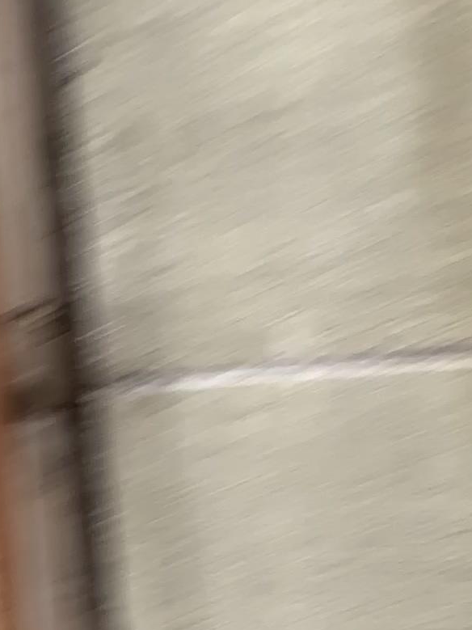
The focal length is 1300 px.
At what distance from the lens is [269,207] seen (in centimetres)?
88

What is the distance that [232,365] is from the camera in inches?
35.3

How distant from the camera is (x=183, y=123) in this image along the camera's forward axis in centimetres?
91

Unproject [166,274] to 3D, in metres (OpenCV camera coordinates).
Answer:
(-0.05, -0.03, 0.92)

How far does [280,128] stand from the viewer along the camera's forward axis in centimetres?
88

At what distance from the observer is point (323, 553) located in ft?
2.84

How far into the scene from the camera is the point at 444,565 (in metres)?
0.82

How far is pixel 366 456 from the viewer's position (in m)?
0.85

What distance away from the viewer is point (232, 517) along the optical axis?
901 mm

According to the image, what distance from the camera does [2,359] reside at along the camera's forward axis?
102cm
